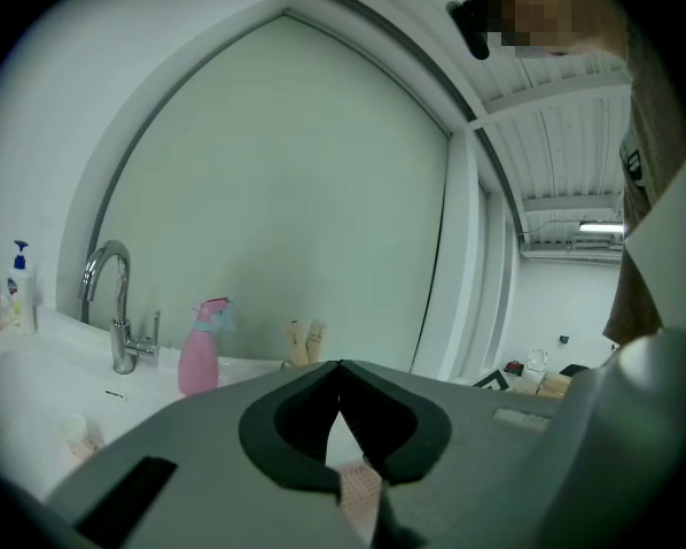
(1) checking depth order, point (262, 329) or point (399, 346) nearer the camera?
Solution: point (262, 329)
(2) Camera distance of point (482, 161) (centimeters)?
Solution: 125.3 centimeters
(3) does point (360, 345) sit further than 30 centimeters away from the lens
Return a boolean.
Solution: true
(4) For this image, is the camera closer to point (497, 238) or not, when compared with point (397, 312)? Return a boolean.
Solution: false
(5) Checking: how far is point (453, 318) from my camera right now (centimeters)?
Solution: 93.5 centimeters
(6) What is the direct line distance between point (482, 161) and point (262, 329) (centimeters)?
Solution: 222.3 centimeters
